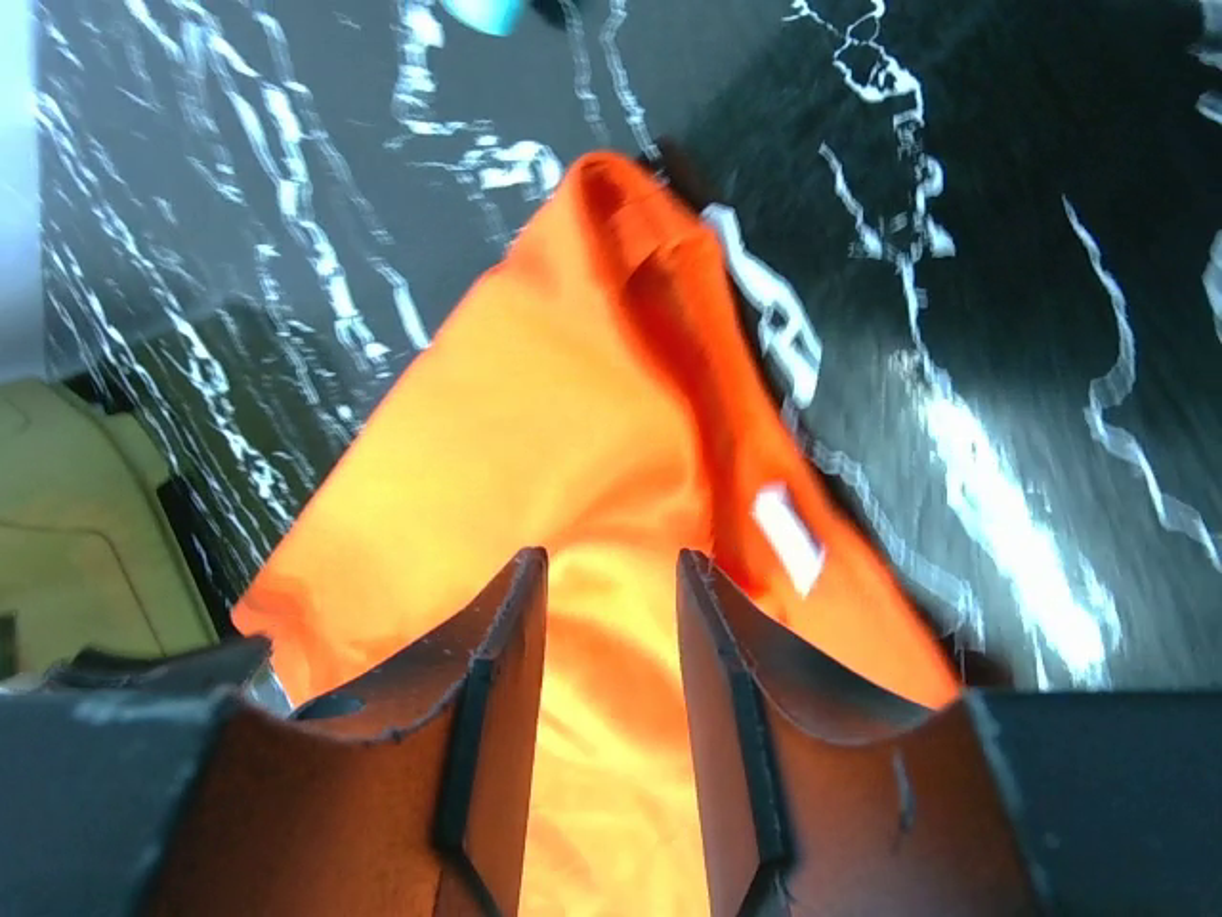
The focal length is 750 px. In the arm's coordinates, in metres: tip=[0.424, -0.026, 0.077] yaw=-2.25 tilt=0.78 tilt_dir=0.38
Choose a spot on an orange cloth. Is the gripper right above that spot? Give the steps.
Orange cloth: at (587, 415)
Where the gripper would land: (773, 449)
Error right in the image ≈ -0.057 m
Error up in the image ≈ -0.005 m, ignoring height (the point only appears above the landing spot because of the viewpoint)
Image right, in the arm's axes = (cos(yaw), sin(yaw)) = (cos(-2.25), sin(-2.25)) = (-0.628, -0.778)
Image up, in the arm's axes = (-sin(yaw), cos(yaw)) = (0.778, -0.628)
Move = error right × image right + error up × image up = -0.057 × (-0.628, -0.778) + (-0.005) × (0.778, -0.628) = (0.032, 0.047) m
Target = tip + move = (0.424, -0.026) + (0.032, 0.047) = (0.456, 0.021) m
Distance to move = √(0.032² + 0.047²) = 0.057 m
Lined up (within 0.02 m)? 0.057 ≥ 0.02, so no
